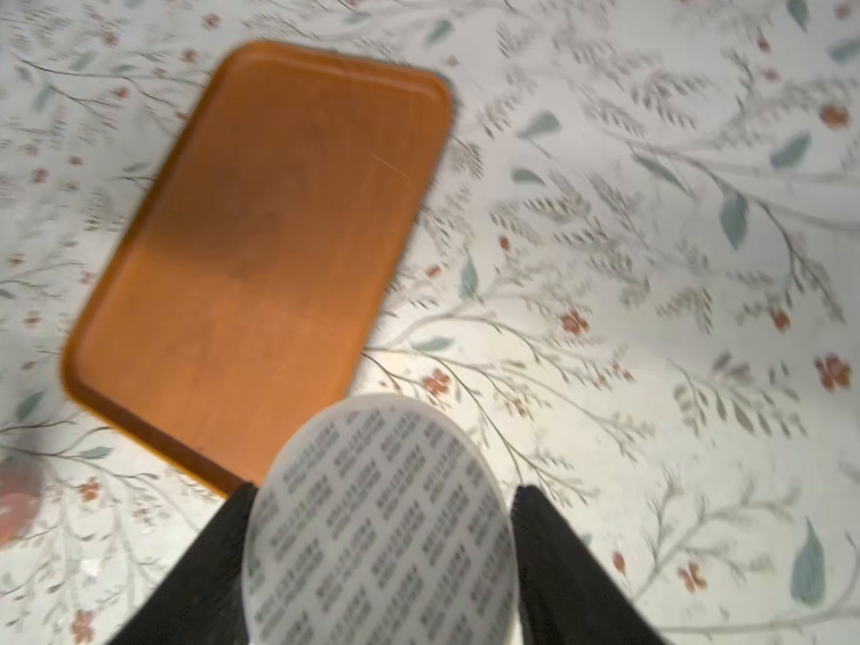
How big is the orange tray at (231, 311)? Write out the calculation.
Actual span ~ 30.9 cm
Edge pixels: (158, 452), (374, 62)
Span in the image = sqrt((374 - 158)**2 + (452 - 62)**2) = 446 px
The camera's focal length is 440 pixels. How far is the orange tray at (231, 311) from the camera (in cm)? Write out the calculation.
Distance from the camera = focal length * actual span / span in the image = 440 * 30.9 / 446 = 30.5 cm
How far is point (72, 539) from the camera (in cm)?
29.6
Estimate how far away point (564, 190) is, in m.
0.29
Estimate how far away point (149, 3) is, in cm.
45.5
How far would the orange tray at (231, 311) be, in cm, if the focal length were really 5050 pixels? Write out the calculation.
Distance from the camera = focal length * actual span / span in the image = 5050 * 30.9 / 446 = 349.9 cm
